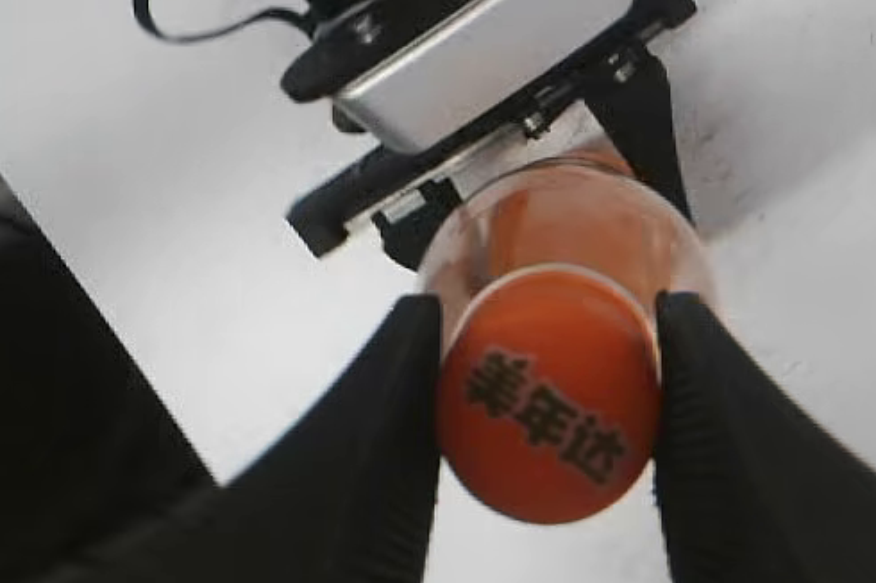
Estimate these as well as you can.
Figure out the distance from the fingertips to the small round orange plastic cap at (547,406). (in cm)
2.0
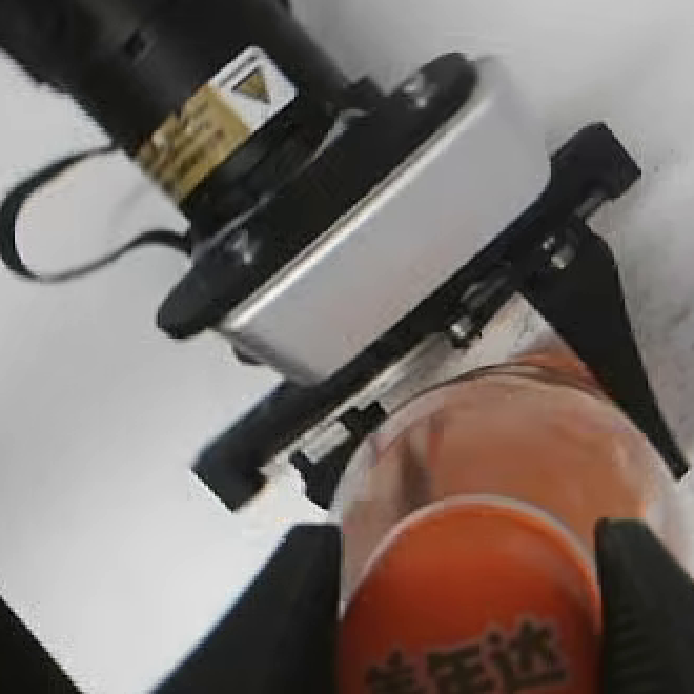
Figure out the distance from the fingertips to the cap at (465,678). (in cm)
2.2
